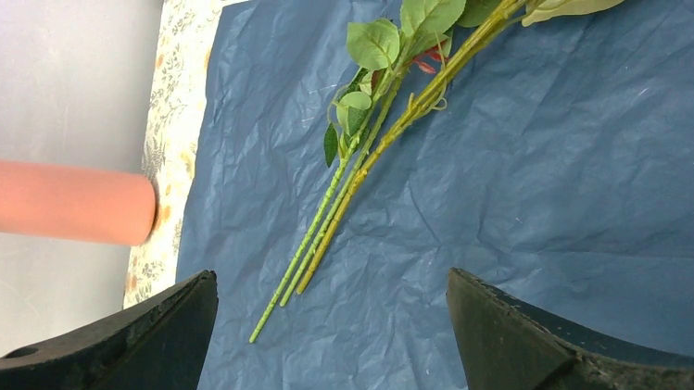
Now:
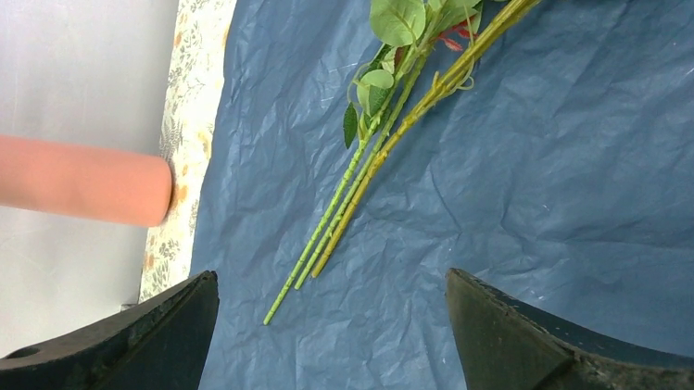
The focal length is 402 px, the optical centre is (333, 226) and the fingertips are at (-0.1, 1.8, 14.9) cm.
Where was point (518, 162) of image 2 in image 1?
[491, 178]
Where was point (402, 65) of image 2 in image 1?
[379, 87]
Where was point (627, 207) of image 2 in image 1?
[592, 218]
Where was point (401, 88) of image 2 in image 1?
[379, 109]
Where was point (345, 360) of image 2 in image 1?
[331, 376]
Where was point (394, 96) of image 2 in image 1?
[372, 117]
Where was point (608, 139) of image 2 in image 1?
[572, 155]
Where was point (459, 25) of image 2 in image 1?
[431, 49]
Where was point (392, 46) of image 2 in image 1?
[369, 70]
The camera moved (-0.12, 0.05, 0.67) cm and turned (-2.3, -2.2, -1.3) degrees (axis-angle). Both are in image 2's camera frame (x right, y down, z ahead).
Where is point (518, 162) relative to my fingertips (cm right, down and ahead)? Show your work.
Match in image 1: (491, 178)
Lens distortion: small
Without the rotation = (491, 178) rotated by (2.3, 2.2, 1.3) degrees = (511, 164)
Disparity in x = 511 - 518 = -7 px, too small to triangulate
Estimated depth: about 23.2 cm
Right of the camera = (x - centre x) * depth / focal length = (518 - 333) * 23.2 / 402 = 10.7 cm
Down from the camera = (y - centre y) * depth / focal length = (162 - 226) * 23.2 / 402 = -3.7 cm
Offset = (right, down, depth) - fingertips = (10.7, -3.7, 23.2) - (-0.1, 1.8, 14.9) = (10.8, -5.5, 8.3) cm
Would closing now pinch that exact spot? no
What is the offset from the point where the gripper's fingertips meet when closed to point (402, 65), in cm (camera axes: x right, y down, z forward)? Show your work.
Match in image 1: (379, 87)
Lens distortion: small
Without the rotation = (379, 87) rotated by (2.3, 2.2, 1.3) degrees = (399, 69)
Disparity in y = 69 - 65 = 4 px, too small to triangulate
Estimated depth: about 25.7 cm
Right of the camera = (x - centre x) * depth / focal length = (402 - 333) * 25.7 / 402 = 4.4 cm
Down from the camera = (y - centre y) * depth / focal length = (65 - 226) * 25.7 / 402 = -10.3 cm
Offset = (right, down, depth) - fingertips = (4.4, -10.3, 25.7) - (-0.1, 1.8, 14.9) = (4.5, -12.1, 10.8) cm
Would closing now pinch that exact spot? no
